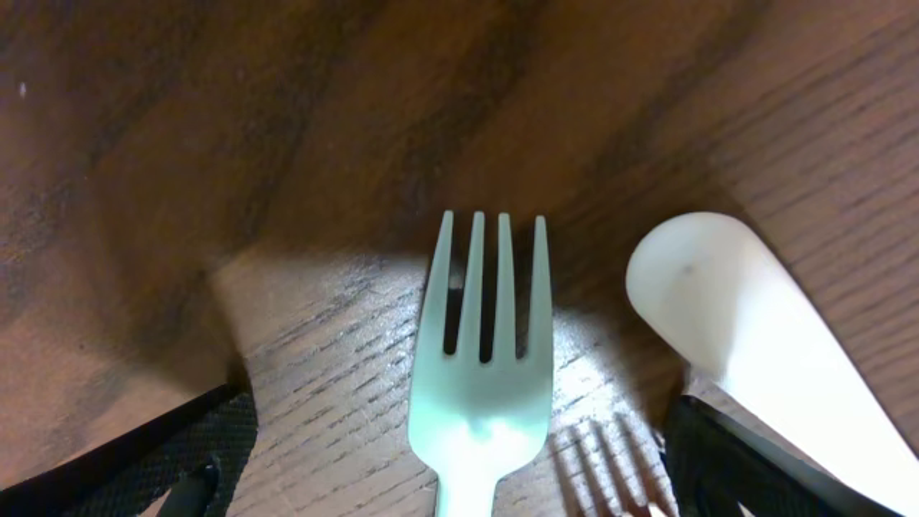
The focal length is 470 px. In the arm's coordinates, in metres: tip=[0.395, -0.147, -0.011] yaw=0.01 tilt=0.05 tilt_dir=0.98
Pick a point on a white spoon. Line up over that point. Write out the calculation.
White spoon: at (715, 295)
Spot straight below the gripper: (454, 427)
Gap right in the image ≈ 0.043 m
Gap up in the image ≈ 0.033 m
Image right, in the arm's axes = (cos(yaw), sin(yaw)) = (cos(0.01), sin(0.01)) = (1.000, 0.010)
Image up, in the arm's axes = (-sin(yaw), cos(yaw)) = (-0.010, 1.000)
Move = gap right × image right + gap up × image up = 0.043 × (1.000, 0.010) + 0.033 × (-0.010, 1.000) = (0.043, 0.033) m
Goal = tip + move = (0.395, -0.147) + (0.043, 0.033) = (0.438, -0.114) m
Distance to move = √(0.043² + 0.033²) = 0.054 m
Lined up before moving (within 0.02 m)? 0.054 ≥ 0.02, so no
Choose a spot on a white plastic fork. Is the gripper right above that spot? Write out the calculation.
White plastic fork: at (480, 404)
Spot straight below the gripper: (454, 427)
Gap right in the image ≈ 0.004 m
Gap up in the image ≈ 0.014 m
Image right, in the arm's axes = (cos(yaw), sin(yaw)) = (cos(0.01), sin(0.01)) = (1.000, 0.010)
Image up, in the arm's axes = (-sin(yaw), cos(yaw)) = (-0.010, 1.000)
Move = gap right × image right + gap up × image up = 0.004 × (1.000, 0.010) + 0.014 × (-0.010, 1.000) = (0.004, 0.014) m
Goal = tip + move = (0.395, -0.147) + (0.004, 0.014) = (0.399, -0.133) m
Distance to move = √(0.004² + 0.014²) = 0.015 m
Lined up (within 0.02 m)? 0.015 < 0.02, so yes
